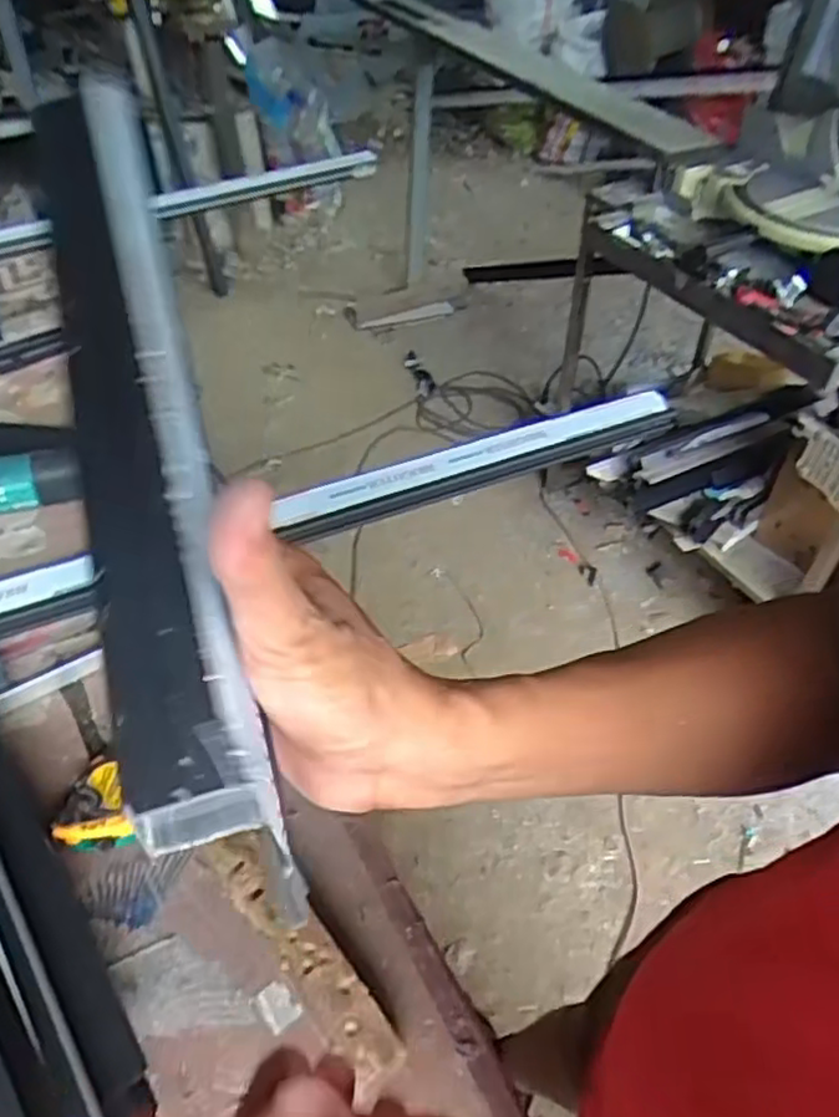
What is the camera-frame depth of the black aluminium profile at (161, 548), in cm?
28.1
